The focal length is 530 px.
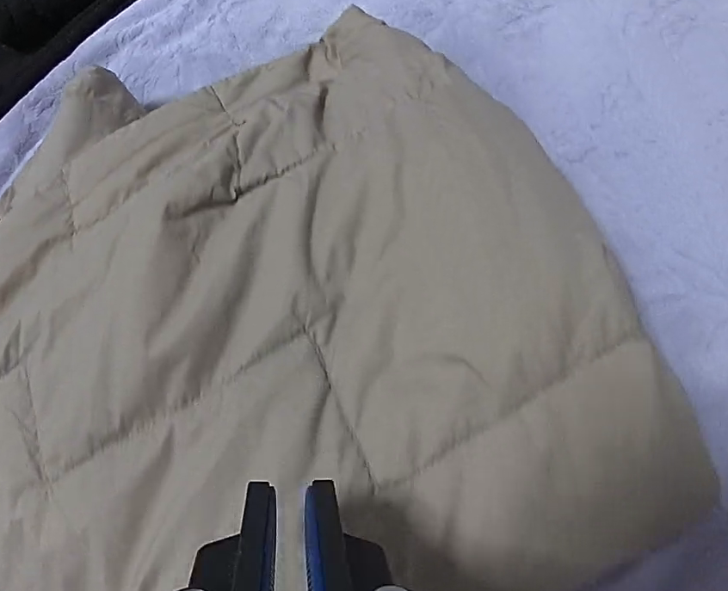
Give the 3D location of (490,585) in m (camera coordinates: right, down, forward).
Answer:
(0.036, 0.075, 0.124)

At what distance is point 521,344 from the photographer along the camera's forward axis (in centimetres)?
14.4

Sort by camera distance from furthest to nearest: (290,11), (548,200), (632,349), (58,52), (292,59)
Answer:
(58,52) > (290,11) > (292,59) > (548,200) > (632,349)

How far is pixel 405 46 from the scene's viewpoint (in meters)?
0.208

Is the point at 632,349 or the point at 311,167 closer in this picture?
the point at 632,349

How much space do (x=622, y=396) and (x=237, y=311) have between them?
120 mm

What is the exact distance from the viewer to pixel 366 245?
0.169 m

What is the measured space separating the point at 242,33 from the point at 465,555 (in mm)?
326

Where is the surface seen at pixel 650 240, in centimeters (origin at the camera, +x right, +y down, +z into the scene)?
(11.3, -2.4, 18.6)

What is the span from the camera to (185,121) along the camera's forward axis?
224mm

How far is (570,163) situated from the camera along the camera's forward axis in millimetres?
208

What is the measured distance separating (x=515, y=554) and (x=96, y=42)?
46.7 cm

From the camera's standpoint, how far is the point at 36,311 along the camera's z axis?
0.194 meters

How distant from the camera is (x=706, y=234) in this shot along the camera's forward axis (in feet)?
0.587

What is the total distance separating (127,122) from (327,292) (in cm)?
17.5

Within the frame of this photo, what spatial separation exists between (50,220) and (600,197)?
9.83 inches

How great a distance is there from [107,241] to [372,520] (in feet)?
0.476

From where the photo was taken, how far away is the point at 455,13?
0.262 metres

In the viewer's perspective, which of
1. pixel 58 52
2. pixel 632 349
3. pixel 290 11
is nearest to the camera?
pixel 632 349

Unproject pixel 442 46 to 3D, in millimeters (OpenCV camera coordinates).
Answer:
(45, -132, 256)

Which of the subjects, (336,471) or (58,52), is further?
(58,52)

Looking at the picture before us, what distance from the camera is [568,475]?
0.414ft

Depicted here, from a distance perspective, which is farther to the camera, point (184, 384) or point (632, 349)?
point (184, 384)
